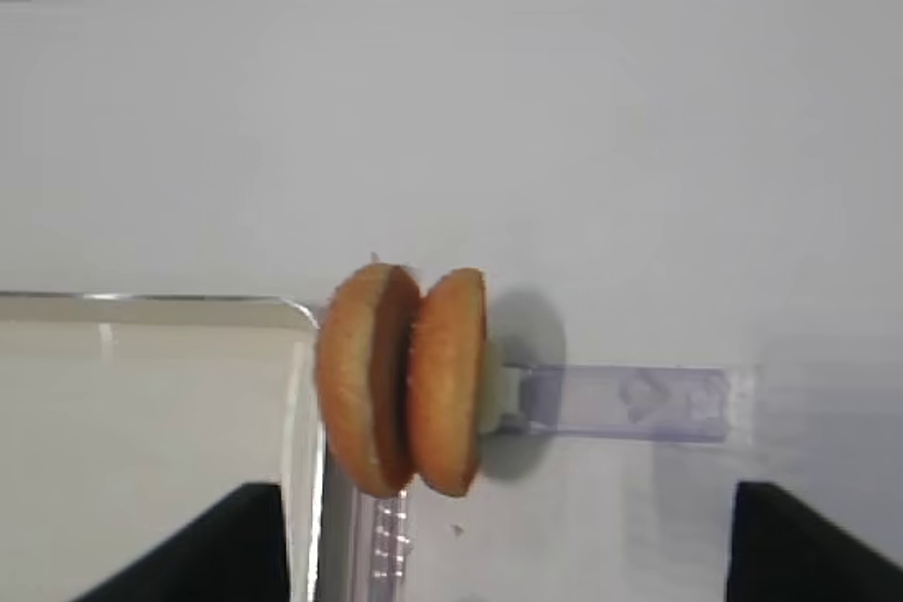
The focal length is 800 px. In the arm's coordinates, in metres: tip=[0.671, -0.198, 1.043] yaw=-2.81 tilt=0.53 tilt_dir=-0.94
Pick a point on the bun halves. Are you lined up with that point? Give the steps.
Bun halves: at (397, 397)
Going straight down, the gripper lands at: (597, 492)
Error right in the picture ~ -0.070 m
Error up in the picture ~ 0.038 m
Picture right, in the arm's axes = (cos(yaw), sin(yaw)) = (cos(-2.81), sin(-2.81)) = (-0.946, -0.326)
Picture up, in the arm's axes = (-sin(yaw), cos(yaw)) = (0.326, -0.946)
Move = error right * picture right + error up * picture up = -0.070 * (-0.946, -0.326) + 0.038 * (0.326, -0.946) = (0.079, -0.013) m
Goal = tip + move = (0.671, -0.198) + (0.079, -0.013) = (0.750, -0.211) m
Distance to move = sqrt(0.079**2 + (-0.013)**2) = 0.080 m
Lined up (within 0.02 m)? 0.080 >= 0.02, so no
